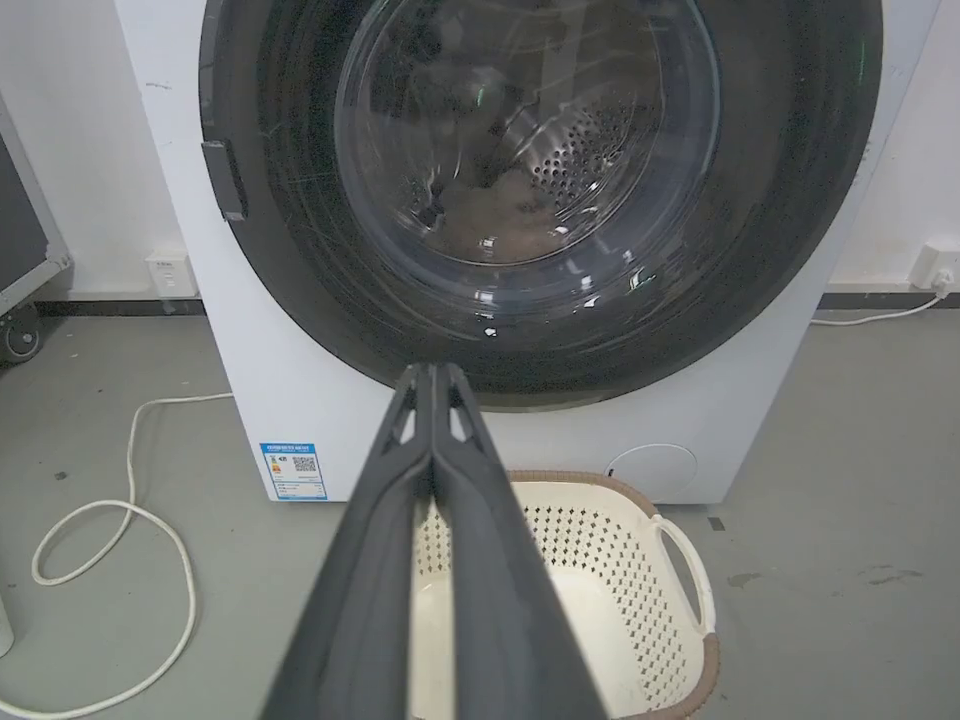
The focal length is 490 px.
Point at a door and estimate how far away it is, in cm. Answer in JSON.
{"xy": [283, 261], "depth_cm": 43.4}
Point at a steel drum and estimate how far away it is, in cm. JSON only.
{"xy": [573, 161], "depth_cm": 44.2}
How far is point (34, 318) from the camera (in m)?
1.071
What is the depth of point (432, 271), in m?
0.500
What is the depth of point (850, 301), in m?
1.072
